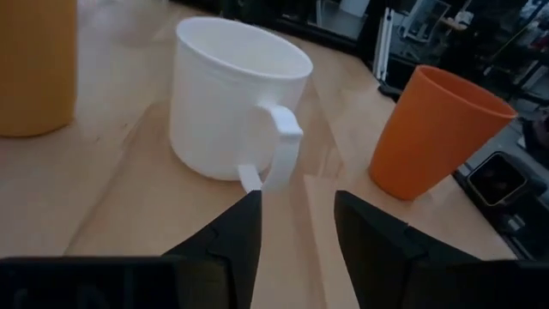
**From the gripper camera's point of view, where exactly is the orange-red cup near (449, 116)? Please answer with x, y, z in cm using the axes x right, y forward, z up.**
12.2, 19.5, 2.9

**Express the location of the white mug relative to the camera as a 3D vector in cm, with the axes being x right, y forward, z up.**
-1.7, 14.0, 4.3

